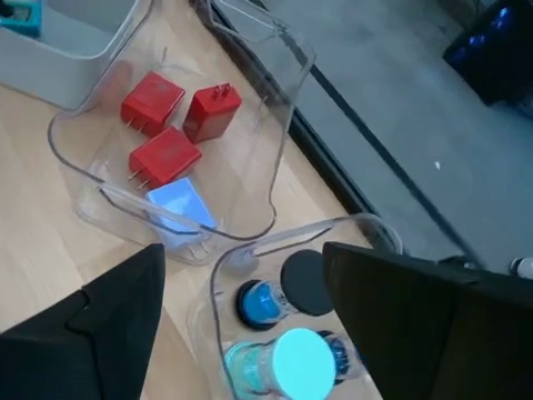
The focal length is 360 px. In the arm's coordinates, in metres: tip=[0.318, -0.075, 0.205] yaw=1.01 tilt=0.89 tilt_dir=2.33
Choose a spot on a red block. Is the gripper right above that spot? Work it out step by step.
Red block: pixel (150, 103)
Where the gripper would land: (148, 343)
Offset right in the picture ~ -0.022 m
Offset up in the picture ~ 0.223 m
Picture right, in the arm's axes = (cos(yaw), sin(yaw)) = (cos(1.01), sin(1.01)) = (0.532, 0.847)
Picture up, in the arm's axes = (-sin(yaw), cos(yaw)) = (-0.847, 0.532)
Move = offset right * picture right + offset up * picture up = -0.022 * (0.532, 0.847) + 0.223 * (-0.847, 0.532) = (-0.201, 0.100) m
New position = tip + move = (0.318, -0.075) + (-0.201, 0.100) = (0.117, 0.025) m
Length of the move = sqrt((-0.201)**2 + 0.100**2) = 0.225 m
Lined up (within 0.02 m)? 0.225 >= 0.02, so no
